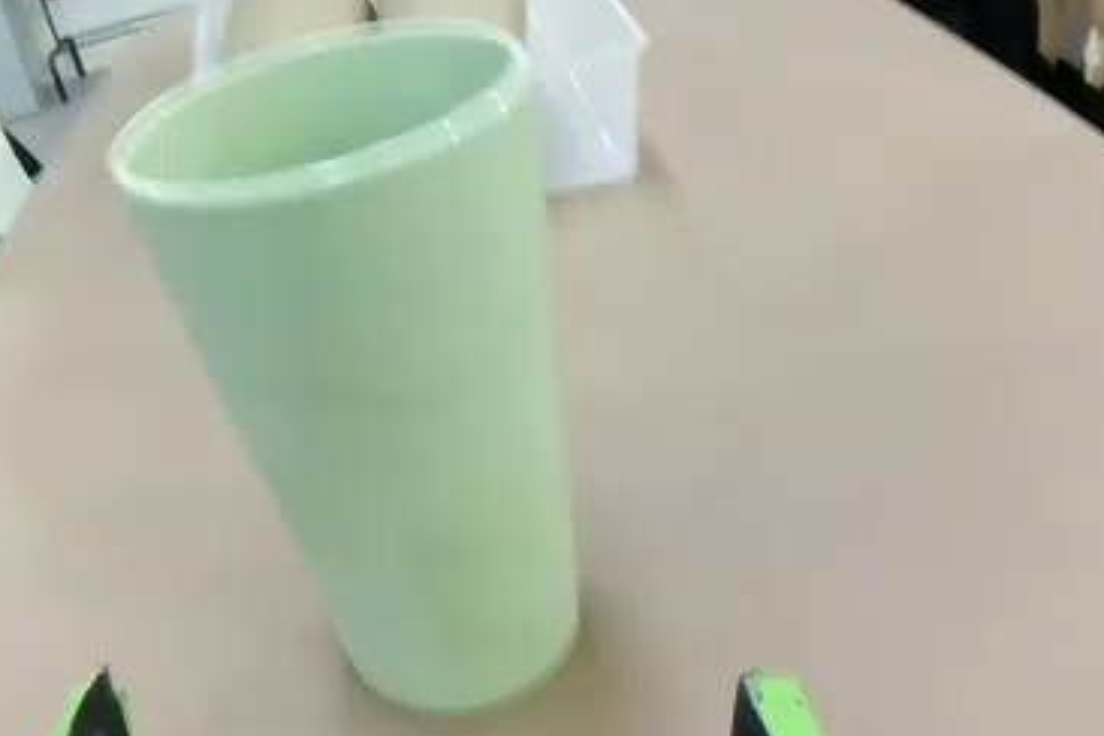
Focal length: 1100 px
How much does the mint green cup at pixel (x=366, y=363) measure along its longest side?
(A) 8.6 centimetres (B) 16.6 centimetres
(B)
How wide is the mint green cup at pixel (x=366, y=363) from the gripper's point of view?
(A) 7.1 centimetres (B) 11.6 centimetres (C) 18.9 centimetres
(A)
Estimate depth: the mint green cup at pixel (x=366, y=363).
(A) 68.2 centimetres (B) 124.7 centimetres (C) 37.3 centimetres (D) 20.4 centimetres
(D)
